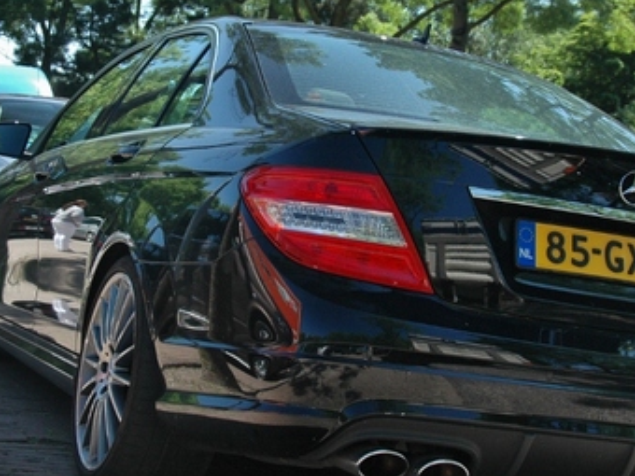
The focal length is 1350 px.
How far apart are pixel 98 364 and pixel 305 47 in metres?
1.26

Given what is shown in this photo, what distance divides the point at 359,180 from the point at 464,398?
0.61m

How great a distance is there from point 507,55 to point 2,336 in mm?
63236

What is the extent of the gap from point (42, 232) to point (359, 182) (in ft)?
7.42

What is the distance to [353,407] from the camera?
3.35 meters

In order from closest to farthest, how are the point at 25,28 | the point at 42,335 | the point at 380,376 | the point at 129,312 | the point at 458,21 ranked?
the point at 380,376 < the point at 129,312 < the point at 42,335 < the point at 458,21 < the point at 25,28

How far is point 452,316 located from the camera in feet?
11.2

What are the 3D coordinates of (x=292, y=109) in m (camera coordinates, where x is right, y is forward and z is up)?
(-0.07, 3.92, 0.37)

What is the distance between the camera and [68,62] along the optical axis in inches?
1944

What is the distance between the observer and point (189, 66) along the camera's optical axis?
15.7 ft

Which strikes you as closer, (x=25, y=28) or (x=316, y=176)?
(x=316, y=176)

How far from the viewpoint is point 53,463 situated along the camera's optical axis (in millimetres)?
4562

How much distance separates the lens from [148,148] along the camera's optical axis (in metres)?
4.49

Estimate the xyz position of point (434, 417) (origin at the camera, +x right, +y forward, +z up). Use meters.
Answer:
(0.29, 3.36, -0.44)

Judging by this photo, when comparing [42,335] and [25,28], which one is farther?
[25,28]

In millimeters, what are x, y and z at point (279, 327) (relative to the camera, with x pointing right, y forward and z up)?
(-96, 3398, -224)

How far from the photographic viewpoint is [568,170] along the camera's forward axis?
141 inches

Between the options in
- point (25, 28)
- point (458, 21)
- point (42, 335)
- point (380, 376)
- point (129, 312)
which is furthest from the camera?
point (25, 28)

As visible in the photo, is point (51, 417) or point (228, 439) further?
point (51, 417)

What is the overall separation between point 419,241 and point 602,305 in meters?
0.53

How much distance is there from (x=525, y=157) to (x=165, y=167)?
1216 mm

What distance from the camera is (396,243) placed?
342cm

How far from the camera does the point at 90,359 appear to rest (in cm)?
448
